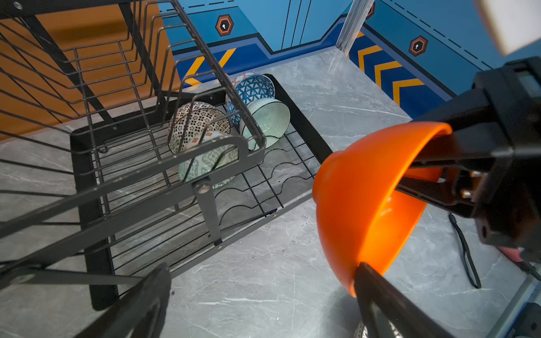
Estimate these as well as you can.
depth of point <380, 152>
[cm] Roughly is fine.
10 cm
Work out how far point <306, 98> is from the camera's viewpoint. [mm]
531 mm
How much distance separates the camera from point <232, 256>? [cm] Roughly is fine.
33 cm
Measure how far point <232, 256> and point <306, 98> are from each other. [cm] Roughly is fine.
42 cm
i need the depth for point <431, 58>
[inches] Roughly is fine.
20 in
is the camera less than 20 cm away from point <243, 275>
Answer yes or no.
No
